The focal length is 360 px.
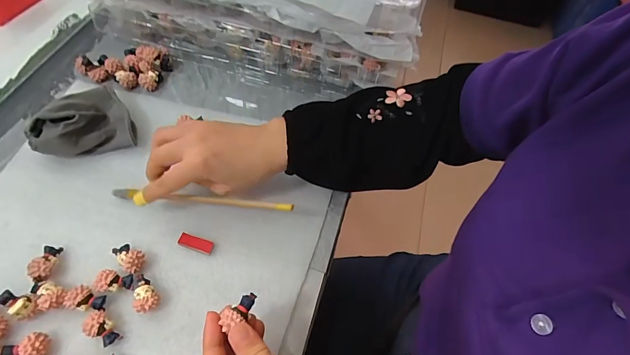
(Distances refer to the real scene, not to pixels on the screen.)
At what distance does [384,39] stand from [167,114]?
27.4cm

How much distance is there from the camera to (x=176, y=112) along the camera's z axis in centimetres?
44.4

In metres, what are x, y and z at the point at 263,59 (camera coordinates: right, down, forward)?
(-0.067, -0.153, 0.464)

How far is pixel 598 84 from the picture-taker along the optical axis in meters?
0.223

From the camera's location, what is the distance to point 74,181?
37.8 cm

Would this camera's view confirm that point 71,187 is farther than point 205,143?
Yes

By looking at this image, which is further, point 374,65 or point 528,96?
point 374,65

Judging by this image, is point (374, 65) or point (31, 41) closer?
point (374, 65)

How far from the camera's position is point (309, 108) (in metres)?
0.360

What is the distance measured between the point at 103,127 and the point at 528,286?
0.426 metres

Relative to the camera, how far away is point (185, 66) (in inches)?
19.28

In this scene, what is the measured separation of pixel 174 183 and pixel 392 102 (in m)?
0.220

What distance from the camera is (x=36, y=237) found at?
1.115ft

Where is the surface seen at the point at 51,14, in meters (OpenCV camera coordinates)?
(-0.397, -0.246, 0.540)

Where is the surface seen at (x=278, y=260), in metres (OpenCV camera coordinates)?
(-0.035, 0.080, 0.347)

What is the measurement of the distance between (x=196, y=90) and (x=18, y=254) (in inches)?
10.10

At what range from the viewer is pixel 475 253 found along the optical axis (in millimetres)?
270

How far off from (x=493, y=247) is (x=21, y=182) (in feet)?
1.477

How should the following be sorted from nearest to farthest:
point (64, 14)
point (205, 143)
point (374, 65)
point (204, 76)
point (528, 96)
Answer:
point (528, 96) < point (205, 143) < point (374, 65) < point (204, 76) < point (64, 14)

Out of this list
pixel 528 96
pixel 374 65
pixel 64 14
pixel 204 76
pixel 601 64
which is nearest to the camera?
pixel 601 64

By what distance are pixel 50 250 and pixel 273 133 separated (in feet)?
0.755

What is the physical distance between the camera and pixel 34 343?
27.9 centimetres

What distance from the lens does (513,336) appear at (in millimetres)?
218
